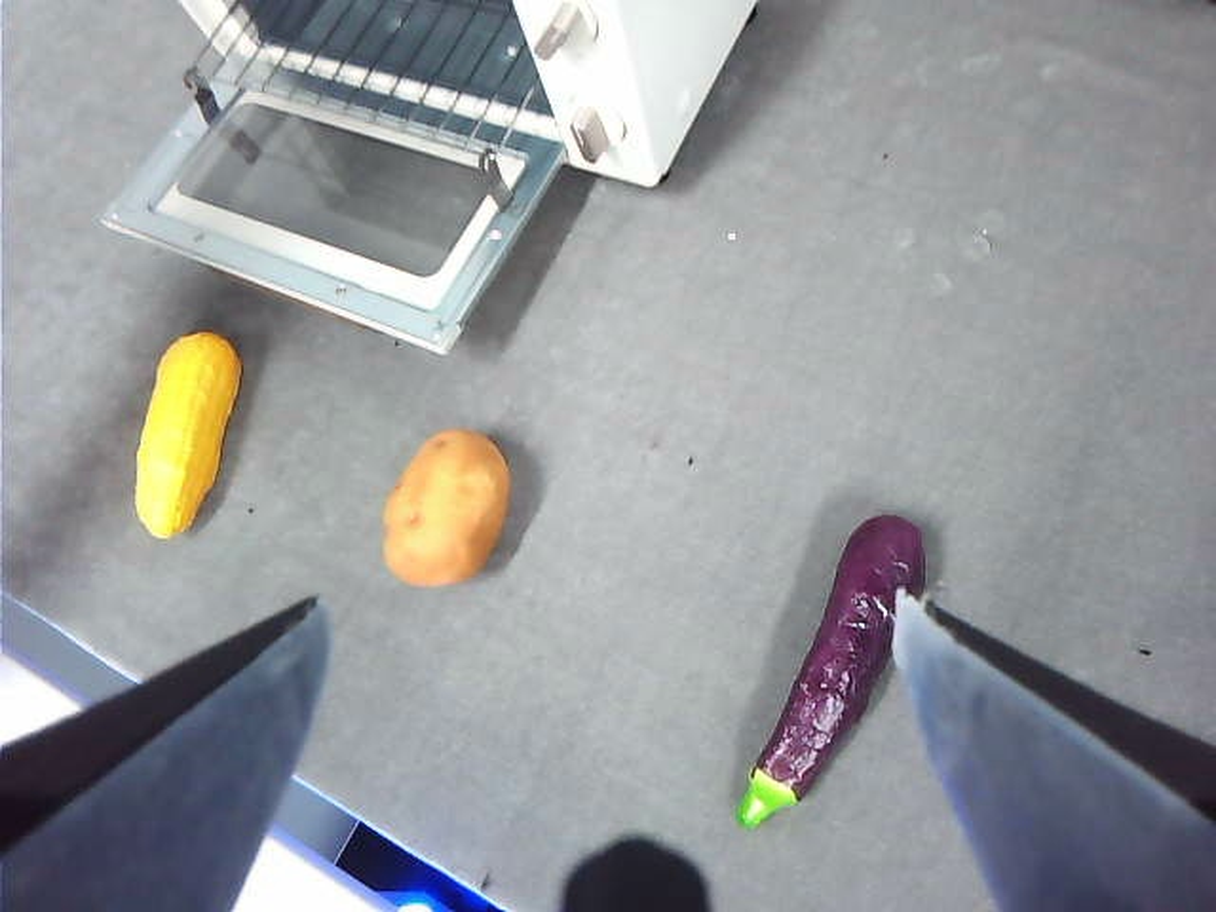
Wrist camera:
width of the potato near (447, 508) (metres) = 0.07
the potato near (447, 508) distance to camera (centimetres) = 46
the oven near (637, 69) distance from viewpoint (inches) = 18
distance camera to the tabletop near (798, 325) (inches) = 20
